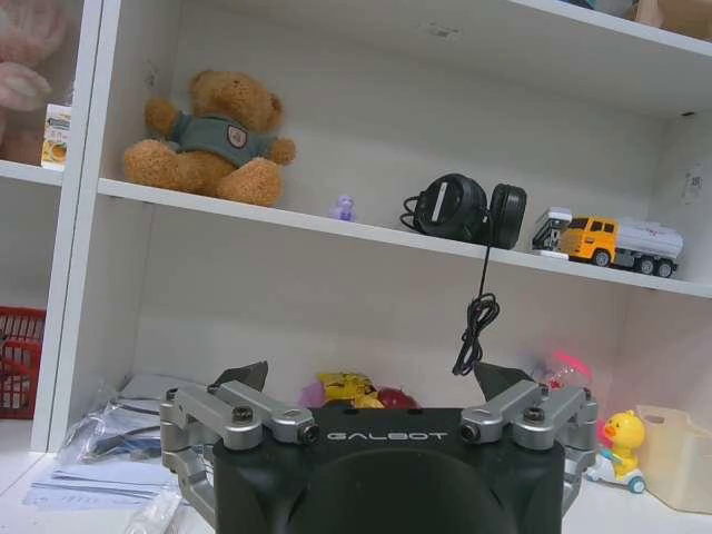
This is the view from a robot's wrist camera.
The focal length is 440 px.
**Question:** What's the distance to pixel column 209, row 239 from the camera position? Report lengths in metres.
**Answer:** 0.77 metres

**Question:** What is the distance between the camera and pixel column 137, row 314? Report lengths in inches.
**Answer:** 30 inches

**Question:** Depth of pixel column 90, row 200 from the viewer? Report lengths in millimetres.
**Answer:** 516 millimetres

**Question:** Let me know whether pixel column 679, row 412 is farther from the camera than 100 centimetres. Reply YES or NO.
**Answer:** NO

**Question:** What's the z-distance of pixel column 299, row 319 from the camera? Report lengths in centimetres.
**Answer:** 81 centimetres

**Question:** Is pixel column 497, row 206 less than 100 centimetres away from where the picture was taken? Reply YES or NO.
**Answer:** YES

